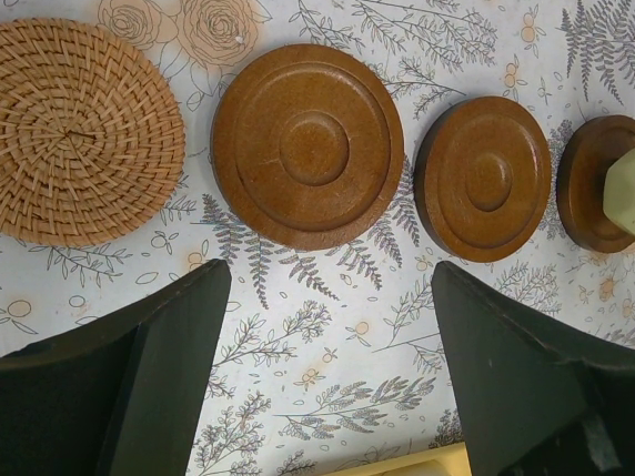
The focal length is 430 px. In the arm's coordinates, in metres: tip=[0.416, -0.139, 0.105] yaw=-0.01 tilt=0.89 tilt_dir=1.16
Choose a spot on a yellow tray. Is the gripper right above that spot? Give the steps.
Yellow tray: pixel (452, 456)
Spot straight below the gripper: (263, 240)
Error right in the image: about 0.136 m
Error up in the image: about -0.163 m
Image right, in the arm's axes = (cos(yaw), sin(yaw)) = (cos(-0.01), sin(-0.01)) = (1.000, -0.010)
Image up, in the arm's axes = (-sin(yaw), cos(yaw)) = (0.010, 1.000)
Move = error right * image right + error up * image up = 0.136 * (1.000, -0.010) + (-0.163) * (0.010, 1.000) = (0.134, -0.164) m
Target = tip + move = (0.416, -0.139) + (0.134, -0.164) = (0.550, -0.303) m
Length of the move = sqrt(0.134^2 + (-0.164)^2) = 0.212 m
Lined up (within 0.02 m)? 0.212 >= 0.02, so no
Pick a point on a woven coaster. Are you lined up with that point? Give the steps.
Woven coaster: pixel (84, 129)
Spot straight below the gripper: (263, 240)
Error right in the image: about -0.080 m
Error up in the image: about 0.054 m
Image right, in the arm's axes = (cos(yaw), sin(yaw)) = (cos(-0.01), sin(-0.01)) = (1.000, -0.010)
Image up, in the arm's axes = (-sin(yaw), cos(yaw)) = (0.010, 1.000)
Move = error right * image right + error up * image up = -0.080 * (1.000, -0.010) + 0.054 * (0.010, 1.000) = (-0.079, 0.055) m
Target = tip + move = (0.416, -0.139) + (-0.079, 0.055) = (0.337, -0.084) m
Length of the move = sqrt((-0.079)^2 + 0.055^2) = 0.096 m
Lined up (within 0.02 m)? 0.096 >= 0.02, so no
